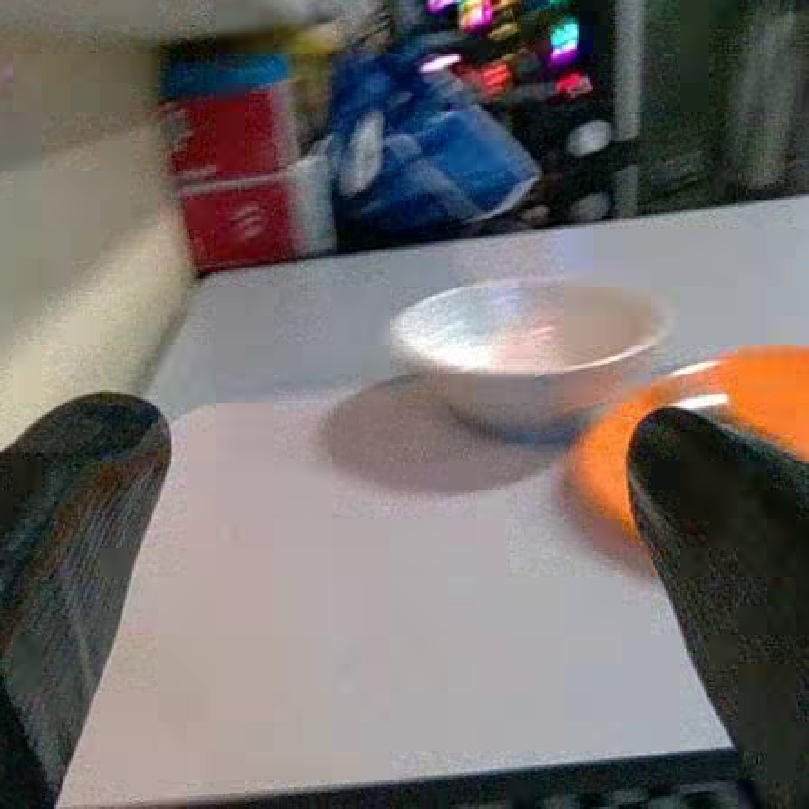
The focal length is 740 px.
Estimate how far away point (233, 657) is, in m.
0.318
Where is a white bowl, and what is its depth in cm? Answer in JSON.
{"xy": [532, 347], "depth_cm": 50.1}
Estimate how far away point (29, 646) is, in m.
0.063
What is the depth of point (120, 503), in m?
0.083
